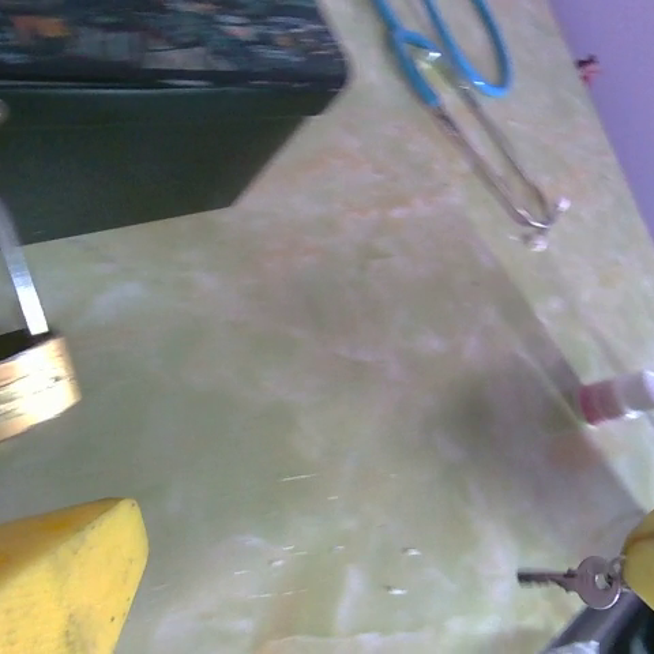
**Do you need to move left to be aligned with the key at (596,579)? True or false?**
False.

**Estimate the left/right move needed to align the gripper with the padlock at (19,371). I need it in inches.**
Left: 4.2in.

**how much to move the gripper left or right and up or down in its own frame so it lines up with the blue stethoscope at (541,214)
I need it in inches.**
Right: 4.0in / down: 2.3in.

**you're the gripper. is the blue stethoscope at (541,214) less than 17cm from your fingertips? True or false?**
False.

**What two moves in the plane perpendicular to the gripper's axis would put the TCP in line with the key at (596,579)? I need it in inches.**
Right: 2.5in / down: 3.7in.

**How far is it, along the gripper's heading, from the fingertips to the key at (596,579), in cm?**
5.0cm.

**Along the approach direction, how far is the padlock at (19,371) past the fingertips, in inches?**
1.9in.

